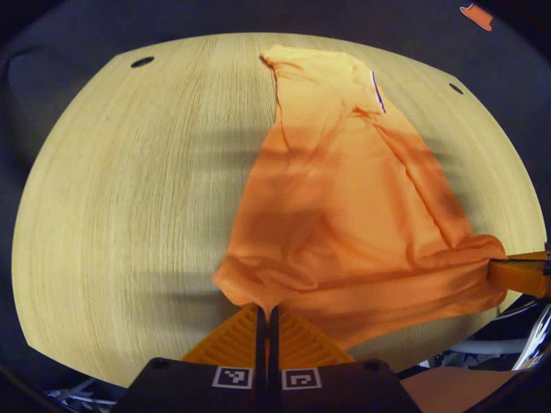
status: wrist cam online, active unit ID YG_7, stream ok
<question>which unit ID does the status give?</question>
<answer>The active unit ID is YG_7.</answer>
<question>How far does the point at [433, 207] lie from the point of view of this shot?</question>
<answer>Roughly 8.6 inches</answer>
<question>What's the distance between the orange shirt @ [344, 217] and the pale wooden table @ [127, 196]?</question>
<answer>Roughly 9.2 inches</answer>
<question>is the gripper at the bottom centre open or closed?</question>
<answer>It looks closed, with its fingers together.</answer>
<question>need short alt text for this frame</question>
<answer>Two grippers handle a piece of orange fabric on a wooden table.</answer>
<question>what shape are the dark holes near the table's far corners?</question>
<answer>Oval, as seen here</answer>
